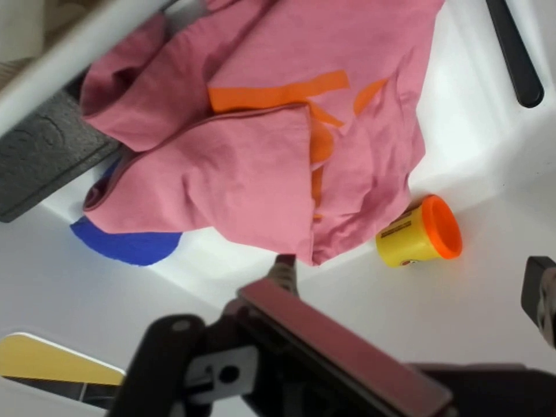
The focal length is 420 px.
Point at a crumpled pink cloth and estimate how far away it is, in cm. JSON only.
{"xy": [237, 179], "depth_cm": 27.7}
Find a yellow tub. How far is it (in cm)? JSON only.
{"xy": [406, 242], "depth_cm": 33.2}
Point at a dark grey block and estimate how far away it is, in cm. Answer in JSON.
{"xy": [29, 159], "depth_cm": 25.5}
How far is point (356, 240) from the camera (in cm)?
34.3
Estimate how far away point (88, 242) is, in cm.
32.6
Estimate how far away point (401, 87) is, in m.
0.252
